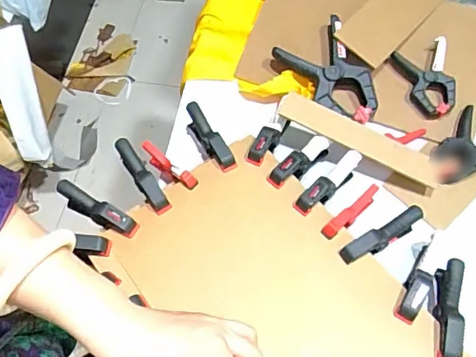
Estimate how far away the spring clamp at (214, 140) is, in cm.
63.6
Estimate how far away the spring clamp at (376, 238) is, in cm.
56.3
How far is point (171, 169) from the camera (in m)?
0.617
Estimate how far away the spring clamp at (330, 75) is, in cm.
68.1
